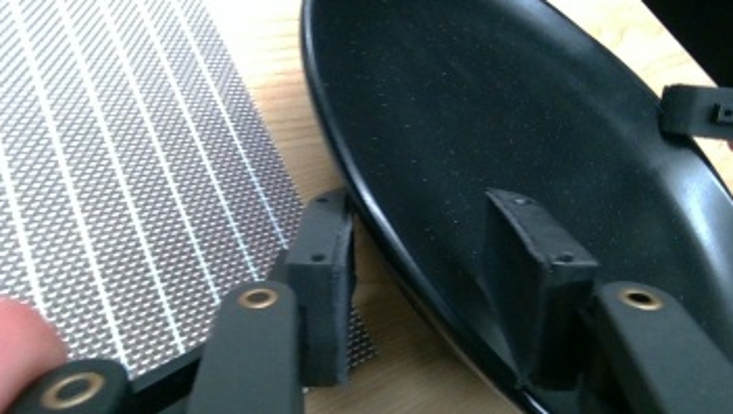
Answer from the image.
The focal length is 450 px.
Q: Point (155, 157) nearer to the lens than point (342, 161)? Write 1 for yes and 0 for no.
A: 0
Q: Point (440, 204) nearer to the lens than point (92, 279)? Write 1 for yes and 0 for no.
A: 0
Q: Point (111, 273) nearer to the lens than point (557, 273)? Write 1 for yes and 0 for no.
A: 0
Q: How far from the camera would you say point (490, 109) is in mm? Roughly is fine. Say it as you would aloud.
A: one hundred ninety-one millimetres
